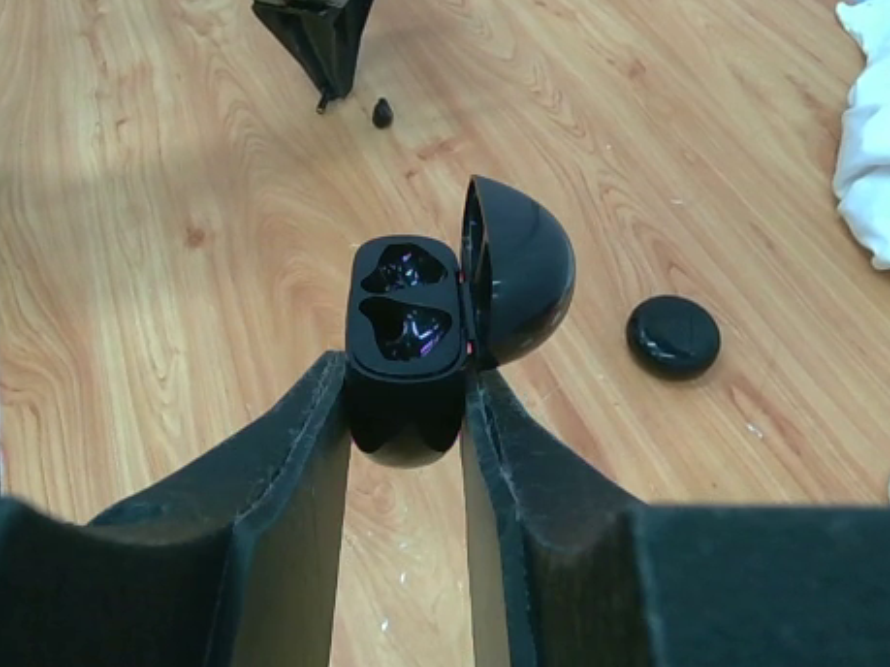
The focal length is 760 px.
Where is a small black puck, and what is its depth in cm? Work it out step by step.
Position in the image: (671, 332)
Edge pixels: (642, 304), (706, 369)
Size in pixels = √((706 − 642)² + (369 − 304)²) = 91 px
Actual size ≈ 4.7 cm
Distance from the camera = focal length × actual size / size in pixels = 760 × 4.7 / 91 = 39.3 cm
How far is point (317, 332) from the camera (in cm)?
41.2
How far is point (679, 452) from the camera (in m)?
0.371
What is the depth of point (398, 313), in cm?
13.3
